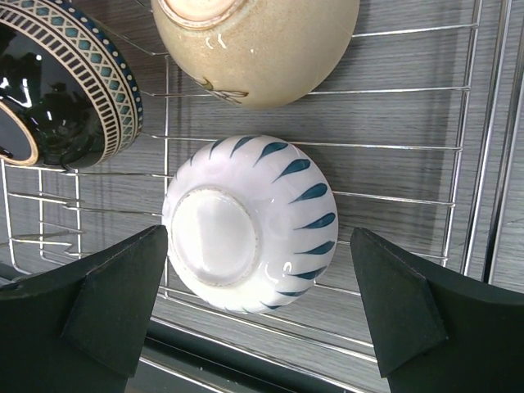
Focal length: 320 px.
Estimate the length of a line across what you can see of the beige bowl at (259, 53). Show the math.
Physical span ≈ 9.4 cm
Opposite edges: (171, 54), (342, 54)
Apparent span = 342 - 171 = 171 px
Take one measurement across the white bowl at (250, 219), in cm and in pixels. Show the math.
Physical span ≈ 10.0 cm
Opposite edges: (234, 137), (267, 311)
Apparent span = √((267 - 234)² + (311 - 137)²) = 177 px
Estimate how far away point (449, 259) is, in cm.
19.3
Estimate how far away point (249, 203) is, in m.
0.162
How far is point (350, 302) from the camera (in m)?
0.223
